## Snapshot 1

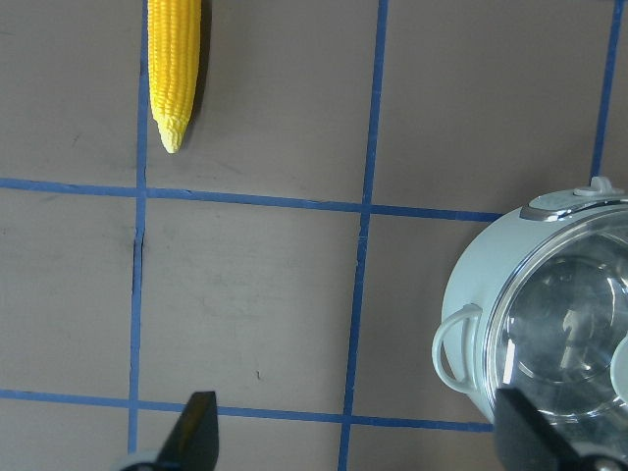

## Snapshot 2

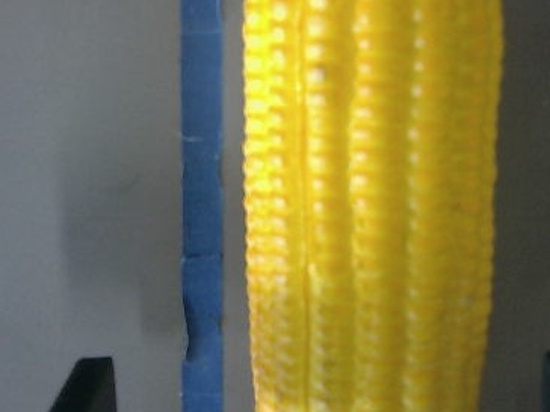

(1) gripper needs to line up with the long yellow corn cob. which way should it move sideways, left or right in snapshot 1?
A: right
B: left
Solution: B: left
